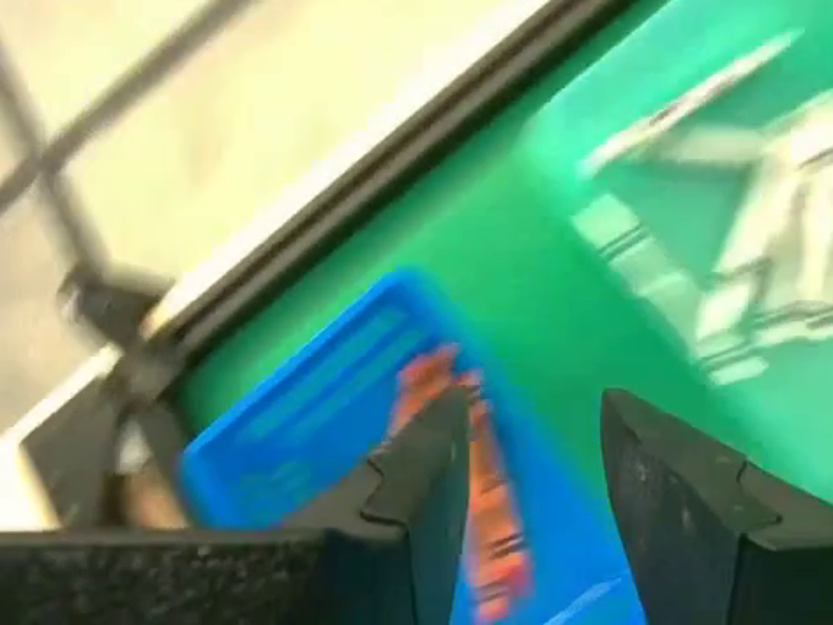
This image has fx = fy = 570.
Project the fingertip-to-blue bin at (x=281, y=447) vector onto the approach axis: how long is it, in cm? Roughly is fine.
12 cm
How far above or below the gripper's pointing line does the blue bin at (x=281, y=447) sit in the in-hand camera, in cm? Roughly is fine.
Down: 8 cm
The blue bin at (x=281, y=447) sideways from the fingers: how far, in cm? Roughly is fine.
Left: 10 cm
